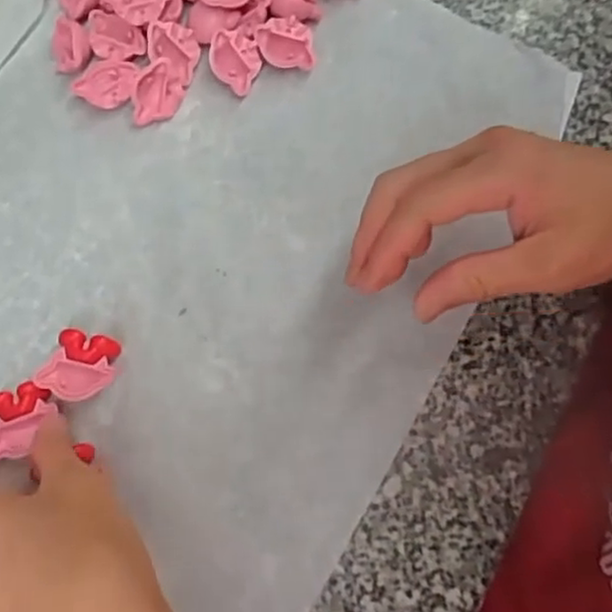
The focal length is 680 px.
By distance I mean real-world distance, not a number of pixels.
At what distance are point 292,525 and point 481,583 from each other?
3.48 inches

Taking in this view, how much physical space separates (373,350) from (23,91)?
246 millimetres

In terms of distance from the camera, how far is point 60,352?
0.334 m

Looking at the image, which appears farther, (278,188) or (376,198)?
(278,188)

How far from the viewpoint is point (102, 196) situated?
36.1 cm

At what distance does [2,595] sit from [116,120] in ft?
0.789

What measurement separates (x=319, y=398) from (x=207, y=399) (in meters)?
0.056

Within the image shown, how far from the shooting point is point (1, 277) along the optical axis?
350 mm

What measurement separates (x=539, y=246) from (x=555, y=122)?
143 millimetres

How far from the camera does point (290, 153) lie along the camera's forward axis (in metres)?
0.373

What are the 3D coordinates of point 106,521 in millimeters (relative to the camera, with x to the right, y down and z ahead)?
(-75, 79, 257)

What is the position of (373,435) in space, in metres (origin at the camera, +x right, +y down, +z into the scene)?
(0.031, 0.061, 0.348)

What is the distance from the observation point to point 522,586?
390 millimetres

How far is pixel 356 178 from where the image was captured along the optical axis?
0.370 m

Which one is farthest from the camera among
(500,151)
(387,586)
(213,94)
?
(213,94)

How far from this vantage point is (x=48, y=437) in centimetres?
30.0

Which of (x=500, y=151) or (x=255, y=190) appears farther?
(x=255, y=190)

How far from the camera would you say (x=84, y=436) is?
0.337m

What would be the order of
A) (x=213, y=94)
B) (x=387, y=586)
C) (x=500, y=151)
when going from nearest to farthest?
(x=500, y=151)
(x=387, y=586)
(x=213, y=94)

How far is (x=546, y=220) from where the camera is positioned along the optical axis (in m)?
0.268

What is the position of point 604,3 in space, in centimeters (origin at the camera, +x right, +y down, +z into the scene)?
(17.3, -17.7, 39.7)

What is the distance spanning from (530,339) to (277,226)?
0.140 metres
